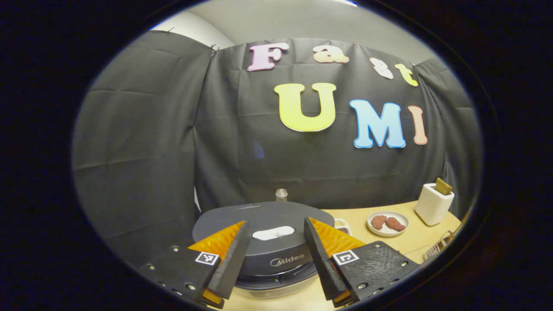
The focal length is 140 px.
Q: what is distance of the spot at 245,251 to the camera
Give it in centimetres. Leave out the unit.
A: 10.8
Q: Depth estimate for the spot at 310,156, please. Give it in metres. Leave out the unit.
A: 0.703
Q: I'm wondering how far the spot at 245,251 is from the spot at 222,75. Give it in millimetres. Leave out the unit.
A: 1086
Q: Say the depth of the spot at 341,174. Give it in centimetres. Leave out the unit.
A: 67.8
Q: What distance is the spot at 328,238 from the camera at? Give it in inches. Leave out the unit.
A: 4.0
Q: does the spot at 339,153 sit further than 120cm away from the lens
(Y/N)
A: N.
